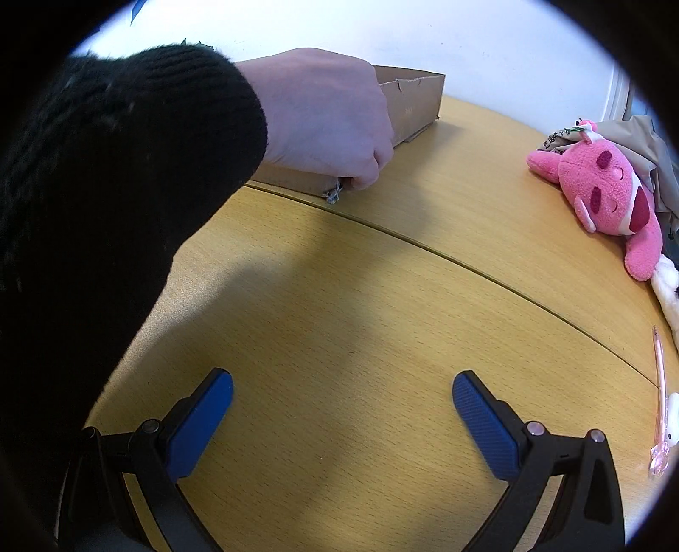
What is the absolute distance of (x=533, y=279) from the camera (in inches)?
5.91

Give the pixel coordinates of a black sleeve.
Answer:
[106,191]

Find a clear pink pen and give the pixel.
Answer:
(660, 399)

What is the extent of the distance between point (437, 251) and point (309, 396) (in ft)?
0.397

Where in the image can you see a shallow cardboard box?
(418, 108)

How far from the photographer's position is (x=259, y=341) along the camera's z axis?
5.02 inches

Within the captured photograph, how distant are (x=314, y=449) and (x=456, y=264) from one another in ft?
0.447

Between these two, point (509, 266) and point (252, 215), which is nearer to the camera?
point (509, 266)

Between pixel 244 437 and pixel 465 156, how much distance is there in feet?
1.152

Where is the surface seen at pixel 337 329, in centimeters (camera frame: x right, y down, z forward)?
(-0.2, 1.8, 13.2)

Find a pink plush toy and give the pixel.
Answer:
[607,200]

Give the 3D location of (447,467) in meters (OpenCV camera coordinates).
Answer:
(0.047, 0.077, 0.089)

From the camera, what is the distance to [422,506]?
0.260ft

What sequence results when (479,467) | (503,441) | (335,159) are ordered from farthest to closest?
(335,159) > (479,467) > (503,441)

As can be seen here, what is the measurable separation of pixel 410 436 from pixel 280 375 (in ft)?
0.217

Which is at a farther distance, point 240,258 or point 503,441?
point 240,258

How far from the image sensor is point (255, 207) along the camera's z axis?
0.194 meters

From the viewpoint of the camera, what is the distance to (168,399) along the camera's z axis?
0.106m

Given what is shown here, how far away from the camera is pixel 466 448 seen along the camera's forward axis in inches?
3.68

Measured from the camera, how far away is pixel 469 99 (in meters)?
0.587

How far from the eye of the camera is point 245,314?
5.37 inches
